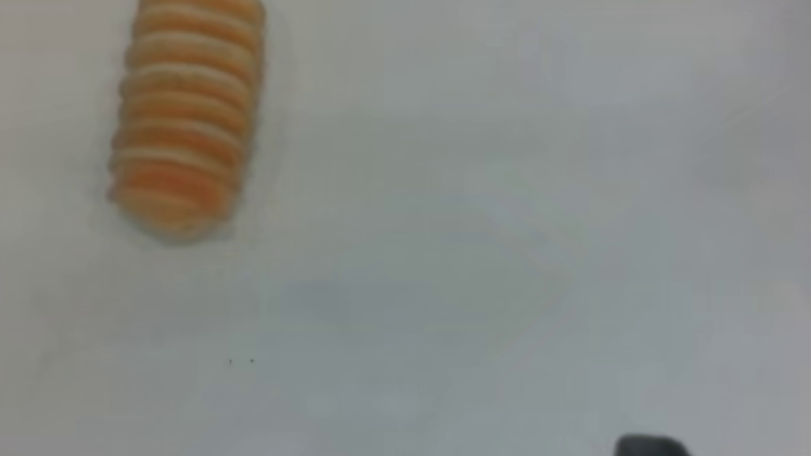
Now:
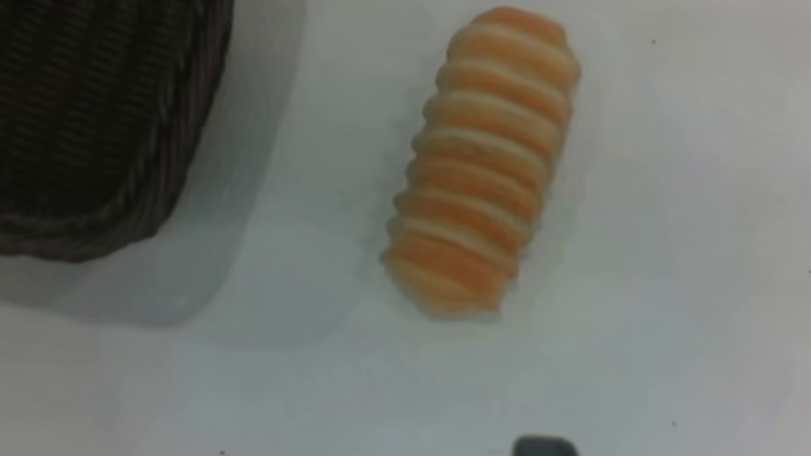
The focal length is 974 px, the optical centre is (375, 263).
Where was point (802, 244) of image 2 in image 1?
[480, 125]
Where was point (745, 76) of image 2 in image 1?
out of view
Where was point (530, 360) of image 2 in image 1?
[269, 264]
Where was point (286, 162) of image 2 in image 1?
[2, 135]
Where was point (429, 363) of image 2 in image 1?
[175, 286]
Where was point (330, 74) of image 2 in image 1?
[32, 50]
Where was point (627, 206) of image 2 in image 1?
[329, 119]
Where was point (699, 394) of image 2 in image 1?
[419, 261]
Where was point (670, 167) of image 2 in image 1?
[360, 82]
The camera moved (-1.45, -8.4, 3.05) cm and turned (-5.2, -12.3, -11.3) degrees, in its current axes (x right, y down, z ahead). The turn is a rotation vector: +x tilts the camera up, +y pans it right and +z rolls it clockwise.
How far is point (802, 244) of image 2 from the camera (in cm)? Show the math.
Match in image 1: (480, 125)
Lens distortion: small
Corrected for the turn = (480, 125) rotated by (5.2, 12.3, 11.3) degrees = (739, 71)
Disparity in y = 71 - 244 = -173 px
Pixels from centre = 71 - 263 = -192 px
Depth = (focal length * move down - pixels from centre * move ahead) / disparity = (974 * (-8.4) - (-192) * 3.05) / (-173) = (-8181.6 - (-585.6)) / (-173) = -7596 / (-173) = 43.9 cm
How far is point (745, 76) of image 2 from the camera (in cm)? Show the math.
Match in image 1: out of view, so can't triangulate
Depth: about 46.6 cm
